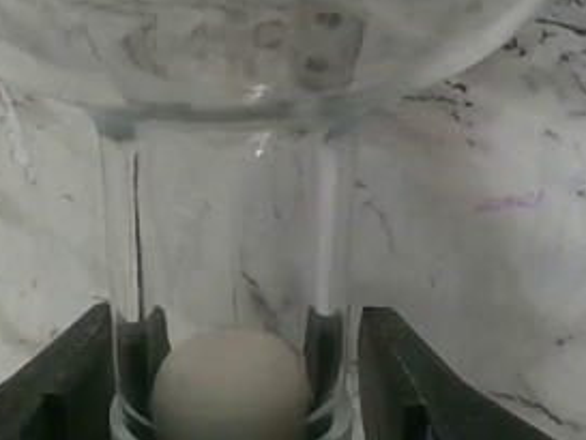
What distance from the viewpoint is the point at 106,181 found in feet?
0.579

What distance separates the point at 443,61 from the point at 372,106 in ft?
0.045

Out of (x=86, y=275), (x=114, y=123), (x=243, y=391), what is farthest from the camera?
(x=86, y=275)

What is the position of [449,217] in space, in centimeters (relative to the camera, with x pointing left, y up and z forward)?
(-2.7, 0.0, 16.2)

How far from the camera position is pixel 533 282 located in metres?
0.162

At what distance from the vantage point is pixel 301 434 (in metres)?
0.134

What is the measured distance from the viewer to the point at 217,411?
0.425 ft

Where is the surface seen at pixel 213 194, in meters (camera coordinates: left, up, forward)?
(0.013, 0.004, 0.154)

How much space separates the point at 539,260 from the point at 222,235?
0.179ft

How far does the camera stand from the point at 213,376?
0.129m

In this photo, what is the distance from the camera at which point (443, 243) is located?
0.163 meters

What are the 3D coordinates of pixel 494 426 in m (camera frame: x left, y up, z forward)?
(-0.020, -0.021, 0.094)

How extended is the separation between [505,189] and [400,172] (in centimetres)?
1.8

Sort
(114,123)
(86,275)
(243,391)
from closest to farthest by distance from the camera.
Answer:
1. (243,391)
2. (114,123)
3. (86,275)

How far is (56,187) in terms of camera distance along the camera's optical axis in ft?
0.589

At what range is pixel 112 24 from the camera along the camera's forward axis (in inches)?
6.28

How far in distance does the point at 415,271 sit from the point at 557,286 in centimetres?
2.4

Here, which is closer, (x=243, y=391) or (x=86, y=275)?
(x=243, y=391)

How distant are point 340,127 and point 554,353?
0.181 ft

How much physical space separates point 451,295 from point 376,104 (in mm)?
37

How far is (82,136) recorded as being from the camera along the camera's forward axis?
17.4 cm
